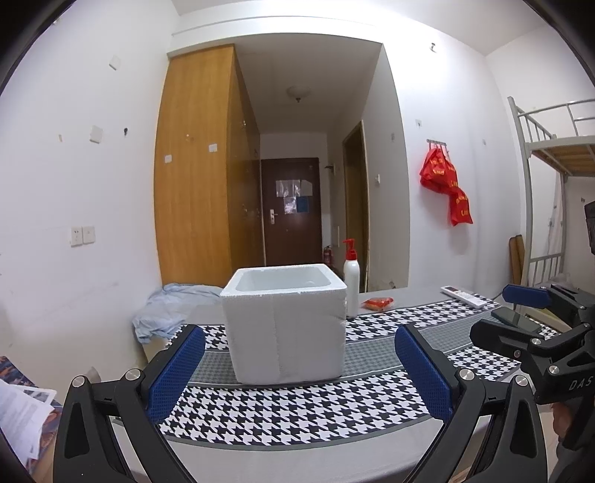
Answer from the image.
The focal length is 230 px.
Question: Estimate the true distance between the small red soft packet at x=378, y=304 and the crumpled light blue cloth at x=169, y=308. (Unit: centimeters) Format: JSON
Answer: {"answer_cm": 121}

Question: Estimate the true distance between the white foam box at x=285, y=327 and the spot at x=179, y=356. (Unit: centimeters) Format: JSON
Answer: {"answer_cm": 24}

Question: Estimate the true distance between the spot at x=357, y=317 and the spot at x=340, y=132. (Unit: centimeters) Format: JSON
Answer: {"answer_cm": 315}

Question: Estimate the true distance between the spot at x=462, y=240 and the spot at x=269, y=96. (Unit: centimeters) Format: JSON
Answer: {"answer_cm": 270}

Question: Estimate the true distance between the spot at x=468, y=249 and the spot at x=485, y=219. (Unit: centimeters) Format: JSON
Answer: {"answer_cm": 37}

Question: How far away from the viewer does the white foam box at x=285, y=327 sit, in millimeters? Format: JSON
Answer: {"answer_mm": 313}

